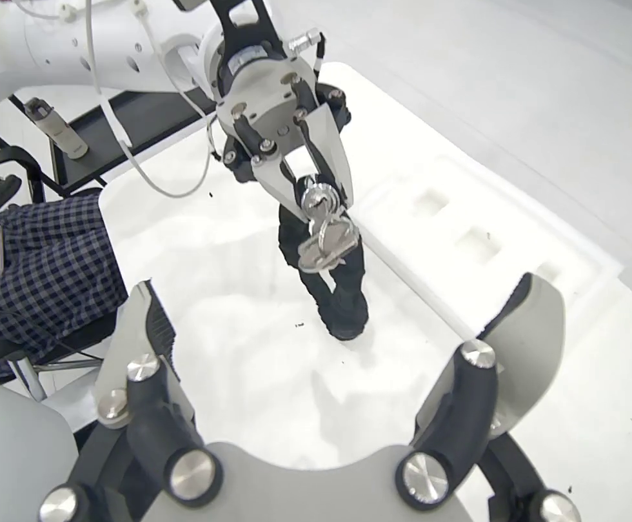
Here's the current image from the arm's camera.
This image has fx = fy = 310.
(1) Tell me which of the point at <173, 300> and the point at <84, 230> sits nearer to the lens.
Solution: point at <173, 300>
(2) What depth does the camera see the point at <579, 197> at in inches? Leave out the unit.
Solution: 43.8
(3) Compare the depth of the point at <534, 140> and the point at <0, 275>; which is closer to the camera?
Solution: point at <0, 275>
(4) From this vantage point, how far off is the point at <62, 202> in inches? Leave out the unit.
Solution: 27.3
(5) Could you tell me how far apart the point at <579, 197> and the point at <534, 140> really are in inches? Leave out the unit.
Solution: 12.5
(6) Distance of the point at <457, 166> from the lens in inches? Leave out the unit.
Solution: 18.7
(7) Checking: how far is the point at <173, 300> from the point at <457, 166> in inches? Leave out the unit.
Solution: 19.4
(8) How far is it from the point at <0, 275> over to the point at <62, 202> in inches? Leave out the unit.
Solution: 7.9
